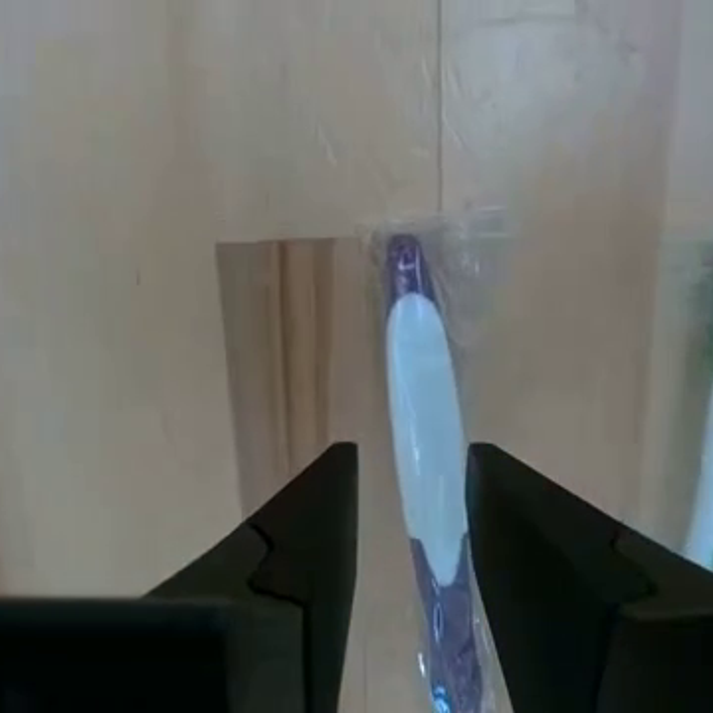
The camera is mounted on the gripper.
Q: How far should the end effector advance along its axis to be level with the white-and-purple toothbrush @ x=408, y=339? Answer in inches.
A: That'd be 0.9 inches.
